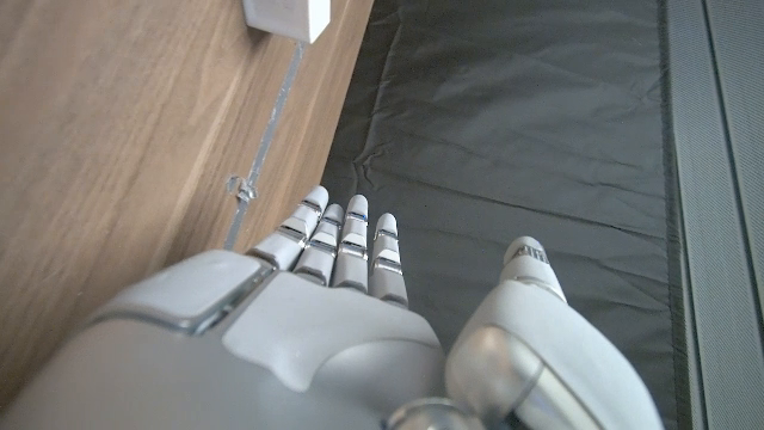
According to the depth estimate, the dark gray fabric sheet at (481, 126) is 64.3 cm from the camera.
